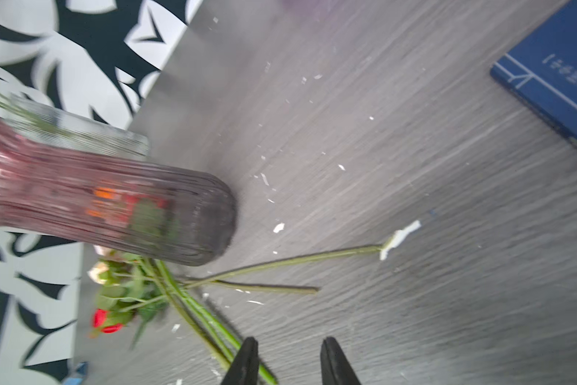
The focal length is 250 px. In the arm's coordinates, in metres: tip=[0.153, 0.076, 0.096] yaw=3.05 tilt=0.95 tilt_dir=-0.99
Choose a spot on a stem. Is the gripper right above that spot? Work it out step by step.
Stem: pixel (371, 248)
Spot straight below the gripper: (383, 312)
Offset right in the image ~ -0.006 m
Offset up in the image ~ 0.040 m
Image right, in the arm's axes = (cos(yaw), sin(yaw)) = (cos(3.05), sin(3.05)) = (-0.996, 0.091)
Image up, in the arm's axes = (-sin(yaw), cos(yaw)) = (-0.091, -0.996)
Move = offset right * image right + offset up * image up = -0.006 * (-0.996, 0.091) + 0.040 * (-0.091, -0.996) = (0.002, -0.040) m
Target = tip + move = (0.153, 0.076) + (0.002, -0.040) = (0.155, 0.036) m
Length of the move = sqrt(0.002**2 + (-0.040)**2) = 0.040 m
Lined up (within 0.02 m)? 0.040 >= 0.02, so no
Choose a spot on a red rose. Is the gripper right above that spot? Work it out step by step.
Red rose: pixel (99, 316)
Spot straight below the gripper: (383, 312)
Offset right in the image ~ -0.431 m
Offset up in the image ~ -0.041 m
Image right, in the arm's axes = (cos(yaw), sin(yaw)) = (cos(3.05), sin(3.05)) = (-0.996, 0.091)
Image up, in the arm's axes = (-sin(yaw), cos(yaw)) = (-0.091, -0.996)
Move = offset right * image right + offset up * image up = -0.431 * (-0.996, 0.091) + (-0.041) * (-0.091, -0.996) = (0.433, 0.002) m
Target = tip + move = (0.153, 0.076) + (0.433, 0.002) = (0.586, 0.078) m
Length of the move = sqrt(0.433**2 + 0.002**2) = 0.433 m
Lined up (within 0.02 m)? 0.433 >= 0.02, so no
